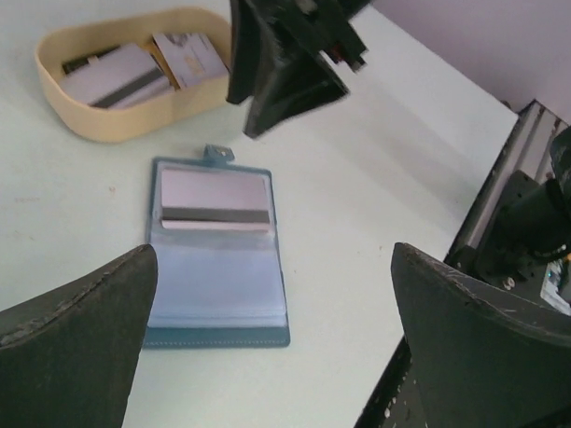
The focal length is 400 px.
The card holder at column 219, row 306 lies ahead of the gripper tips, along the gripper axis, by 41 millimeters.
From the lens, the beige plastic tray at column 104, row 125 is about 306 millimeters away.
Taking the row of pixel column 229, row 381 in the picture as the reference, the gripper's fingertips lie above it.
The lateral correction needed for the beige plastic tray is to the left.
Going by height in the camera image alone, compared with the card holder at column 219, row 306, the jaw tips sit higher.
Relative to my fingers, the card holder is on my left.
